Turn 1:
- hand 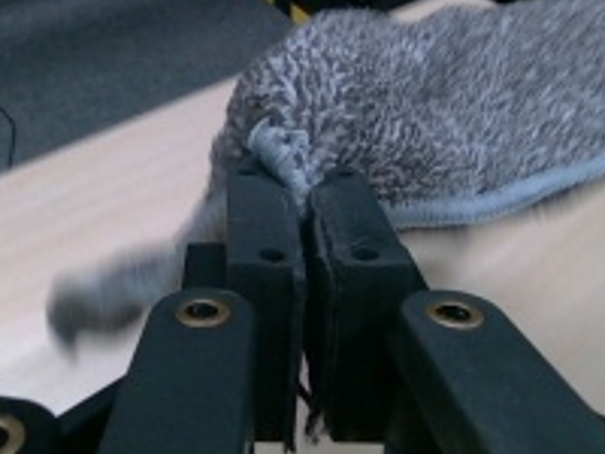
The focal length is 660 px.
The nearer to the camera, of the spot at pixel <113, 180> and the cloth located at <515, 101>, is the cloth located at <515, 101>.
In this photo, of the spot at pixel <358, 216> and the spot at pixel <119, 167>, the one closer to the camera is the spot at pixel <358, 216>.
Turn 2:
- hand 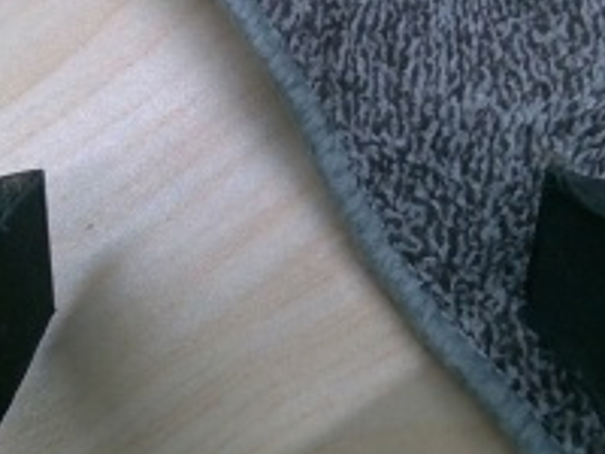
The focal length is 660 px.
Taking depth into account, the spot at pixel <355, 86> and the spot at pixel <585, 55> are 0.037 m apart.
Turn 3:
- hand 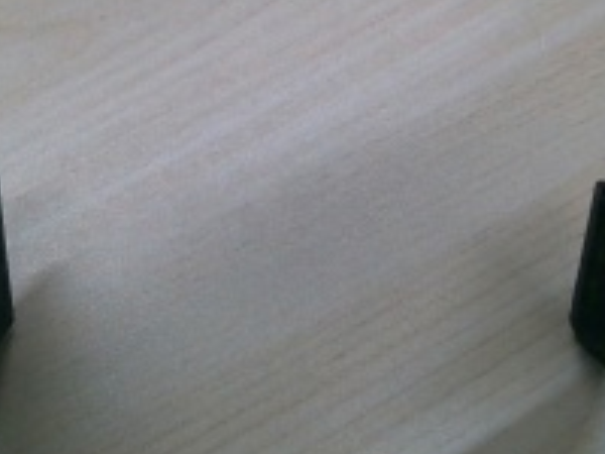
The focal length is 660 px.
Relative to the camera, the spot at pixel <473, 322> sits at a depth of 0.108 m.
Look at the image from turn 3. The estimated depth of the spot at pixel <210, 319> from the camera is 0.105 m.
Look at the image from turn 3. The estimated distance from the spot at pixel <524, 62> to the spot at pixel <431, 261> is 0.046 m.
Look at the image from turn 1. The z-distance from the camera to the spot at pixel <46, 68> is 1.477 m.
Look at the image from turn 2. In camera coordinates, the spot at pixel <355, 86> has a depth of 0.100 m.
